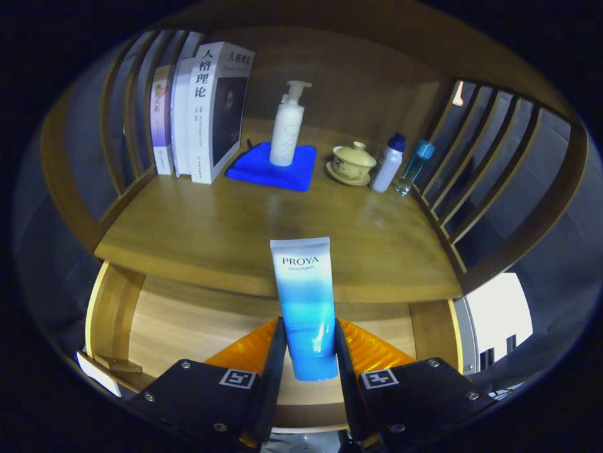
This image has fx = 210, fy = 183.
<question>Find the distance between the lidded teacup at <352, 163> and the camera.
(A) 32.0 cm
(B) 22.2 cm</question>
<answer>A</answer>
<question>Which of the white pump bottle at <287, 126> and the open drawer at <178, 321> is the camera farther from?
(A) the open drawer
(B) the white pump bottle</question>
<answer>B</answer>
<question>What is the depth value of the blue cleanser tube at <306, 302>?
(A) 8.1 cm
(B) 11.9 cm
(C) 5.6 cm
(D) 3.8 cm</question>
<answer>B</answer>
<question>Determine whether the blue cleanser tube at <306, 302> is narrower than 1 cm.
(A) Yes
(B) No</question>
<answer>B</answer>
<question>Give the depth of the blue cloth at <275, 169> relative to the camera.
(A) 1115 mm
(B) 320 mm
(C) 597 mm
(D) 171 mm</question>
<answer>B</answer>
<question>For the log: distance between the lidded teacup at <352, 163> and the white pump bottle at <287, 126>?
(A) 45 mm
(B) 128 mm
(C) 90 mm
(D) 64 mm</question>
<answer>B</answer>
